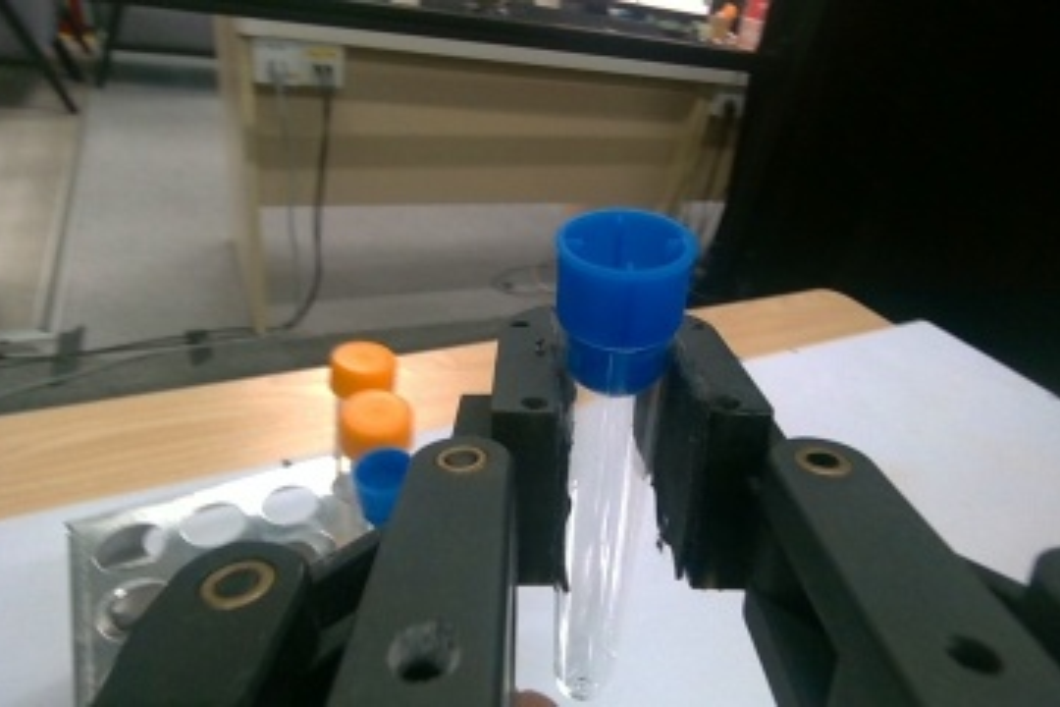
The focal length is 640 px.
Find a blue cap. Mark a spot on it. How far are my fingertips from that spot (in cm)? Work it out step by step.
Where the fingertips would meet: at (592, 364), depth ≈ 11.2 cm
Blue cap: at (625, 296), depth ≈ 8.3 cm
Ahead = object depth - fingertip depth = 8.3 - 11.2 = -2.9 cm
Right of the fingertips ≈ 0.2 cm
Down from the fingertips ≈ -0.9 cm
Distance = sqrt(ahead^2 + right^2 + down^2) = sqrt((-2.9)^2 + 0.2^2 + (-0.9)^2) = 3.0 cm
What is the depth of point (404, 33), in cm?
126.8
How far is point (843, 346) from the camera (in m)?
0.550
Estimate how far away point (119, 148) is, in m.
2.465
